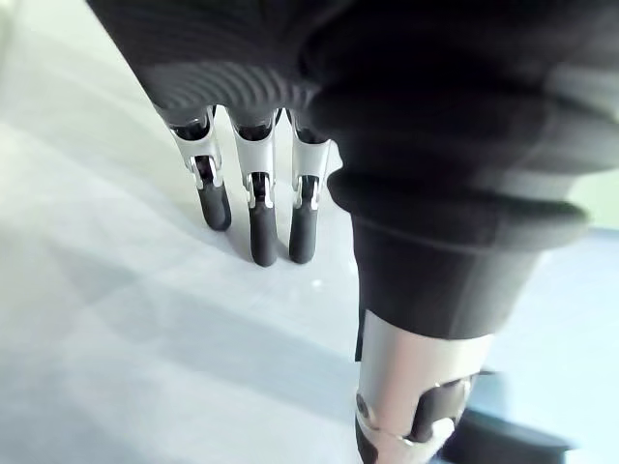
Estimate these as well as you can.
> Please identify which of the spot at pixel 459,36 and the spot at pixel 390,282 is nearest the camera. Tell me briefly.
Looks like the spot at pixel 459,36.
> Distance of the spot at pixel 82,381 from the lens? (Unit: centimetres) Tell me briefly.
It's about 10.0 cm away.
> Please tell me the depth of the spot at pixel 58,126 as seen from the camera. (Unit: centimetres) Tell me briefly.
11.3 cm.
